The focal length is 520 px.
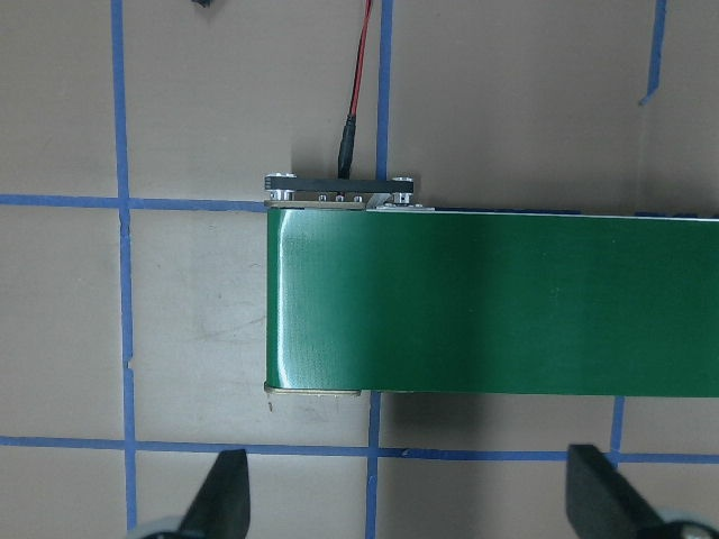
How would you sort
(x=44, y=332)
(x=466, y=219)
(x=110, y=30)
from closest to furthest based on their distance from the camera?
(x=466, y=219)
(x=110, y=30)
(x=44, y=332)

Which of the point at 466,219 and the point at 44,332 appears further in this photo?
the point at 44,332

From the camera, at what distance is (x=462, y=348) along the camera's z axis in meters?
0.426

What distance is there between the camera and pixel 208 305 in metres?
0.499

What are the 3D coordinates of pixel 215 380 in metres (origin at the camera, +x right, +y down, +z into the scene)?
(-0.144, 0.106, 0.509)

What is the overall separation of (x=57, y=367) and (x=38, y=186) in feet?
0.572

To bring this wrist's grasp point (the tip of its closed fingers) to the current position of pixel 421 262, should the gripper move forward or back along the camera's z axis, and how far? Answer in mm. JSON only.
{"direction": "forward", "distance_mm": 258}

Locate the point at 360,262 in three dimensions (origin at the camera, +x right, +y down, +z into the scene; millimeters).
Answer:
(-2, -8, 418)

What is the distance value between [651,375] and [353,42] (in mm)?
384

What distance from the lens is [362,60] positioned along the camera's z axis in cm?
47.0

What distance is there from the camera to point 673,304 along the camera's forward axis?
0.421 meters

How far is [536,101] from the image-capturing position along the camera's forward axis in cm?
47.6

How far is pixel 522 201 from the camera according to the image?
48.8 centimetres

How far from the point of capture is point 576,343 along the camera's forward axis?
426 millimetres

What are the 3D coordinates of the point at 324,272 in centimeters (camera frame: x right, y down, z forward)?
(-3.1, 0.1, 41.9)

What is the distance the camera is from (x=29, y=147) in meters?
0.479

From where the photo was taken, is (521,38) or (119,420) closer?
(521,38)

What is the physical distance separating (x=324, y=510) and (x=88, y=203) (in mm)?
377

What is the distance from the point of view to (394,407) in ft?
1.684

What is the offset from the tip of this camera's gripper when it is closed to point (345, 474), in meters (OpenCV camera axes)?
(-0.030, 0.146, 0.362)

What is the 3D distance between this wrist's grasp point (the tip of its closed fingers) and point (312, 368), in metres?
0.274

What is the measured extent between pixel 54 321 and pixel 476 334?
397 millimetres

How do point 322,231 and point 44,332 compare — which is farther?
point 44,332

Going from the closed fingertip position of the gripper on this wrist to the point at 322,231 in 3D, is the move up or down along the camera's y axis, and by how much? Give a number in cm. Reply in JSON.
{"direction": "up", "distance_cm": 8.9}

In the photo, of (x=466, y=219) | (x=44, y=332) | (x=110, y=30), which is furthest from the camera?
(x=44, y=332)

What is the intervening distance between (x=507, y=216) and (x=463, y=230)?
3.6 centimetres

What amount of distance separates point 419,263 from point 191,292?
225 mm
